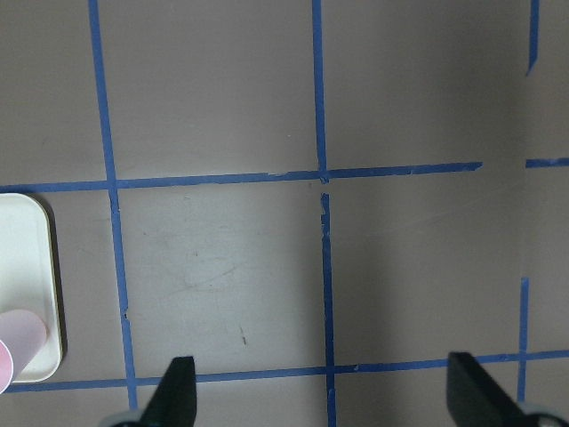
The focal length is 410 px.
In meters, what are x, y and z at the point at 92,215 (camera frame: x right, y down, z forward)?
(-0.222, 0.001, 0.471)

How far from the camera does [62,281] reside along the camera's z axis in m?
0.480

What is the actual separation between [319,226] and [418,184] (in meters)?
0.125

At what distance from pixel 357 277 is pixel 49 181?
0.371 meters

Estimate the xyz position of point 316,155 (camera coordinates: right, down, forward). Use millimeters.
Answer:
(34, -69, 472)

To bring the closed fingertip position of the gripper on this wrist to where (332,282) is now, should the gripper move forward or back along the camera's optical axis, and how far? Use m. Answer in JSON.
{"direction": "forward", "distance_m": 0.332}

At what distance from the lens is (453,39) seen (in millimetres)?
460

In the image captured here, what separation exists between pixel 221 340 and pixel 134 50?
345mm

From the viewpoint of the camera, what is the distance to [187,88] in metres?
0.456

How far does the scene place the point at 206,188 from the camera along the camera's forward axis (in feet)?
1.548

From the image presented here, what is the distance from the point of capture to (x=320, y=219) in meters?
0.482

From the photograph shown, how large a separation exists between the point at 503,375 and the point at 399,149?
31.5cm

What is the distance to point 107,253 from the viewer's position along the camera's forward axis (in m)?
0.478

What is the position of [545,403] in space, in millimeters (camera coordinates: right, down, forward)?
(331, 241, 524)

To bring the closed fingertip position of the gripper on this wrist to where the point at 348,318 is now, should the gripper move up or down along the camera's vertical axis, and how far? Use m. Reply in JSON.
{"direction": "down", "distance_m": 0.067}

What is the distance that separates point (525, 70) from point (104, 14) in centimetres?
47.2

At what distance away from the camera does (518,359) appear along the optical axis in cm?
51.5

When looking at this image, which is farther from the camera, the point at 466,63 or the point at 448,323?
the point at 448,323

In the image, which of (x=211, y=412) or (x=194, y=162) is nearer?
(x=194, y=162)

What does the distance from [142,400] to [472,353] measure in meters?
0.411

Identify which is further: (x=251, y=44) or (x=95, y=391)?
(x=95, y=391)

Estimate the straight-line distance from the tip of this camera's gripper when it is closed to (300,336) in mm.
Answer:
352

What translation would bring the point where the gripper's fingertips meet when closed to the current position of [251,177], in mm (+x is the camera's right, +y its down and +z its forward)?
(-53, -101, 312)

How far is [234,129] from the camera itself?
1.523 feet

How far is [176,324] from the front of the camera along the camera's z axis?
0.492 metres
